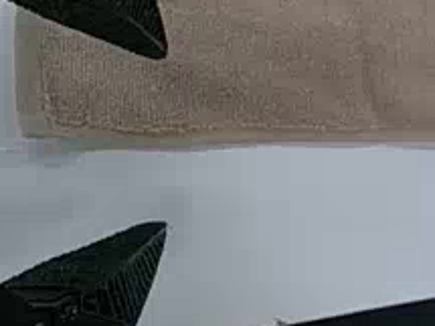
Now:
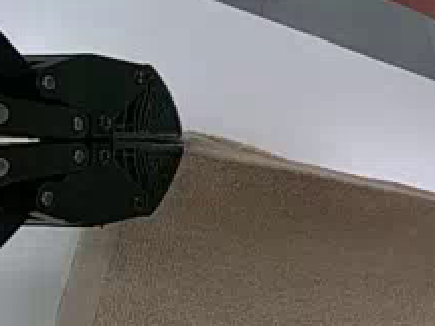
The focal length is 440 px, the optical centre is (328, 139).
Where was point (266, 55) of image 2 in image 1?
out of view
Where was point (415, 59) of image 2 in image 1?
out of view
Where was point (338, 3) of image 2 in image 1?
out of view
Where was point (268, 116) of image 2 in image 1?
out of view
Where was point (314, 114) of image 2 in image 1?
out of view
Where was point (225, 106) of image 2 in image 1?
out of view
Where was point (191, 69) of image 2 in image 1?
out of view
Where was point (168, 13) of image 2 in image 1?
out of view
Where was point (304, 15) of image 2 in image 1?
out of view
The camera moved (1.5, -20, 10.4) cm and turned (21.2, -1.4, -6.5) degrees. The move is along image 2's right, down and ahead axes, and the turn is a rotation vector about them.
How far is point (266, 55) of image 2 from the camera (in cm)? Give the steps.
Match in image 1: out of view, so can't triangulate
Estimated depth ~ 41.0 cm
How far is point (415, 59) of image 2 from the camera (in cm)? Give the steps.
Match in image 1: out of view, so can't triangulate
Estimated depth ~ 199.5 cm
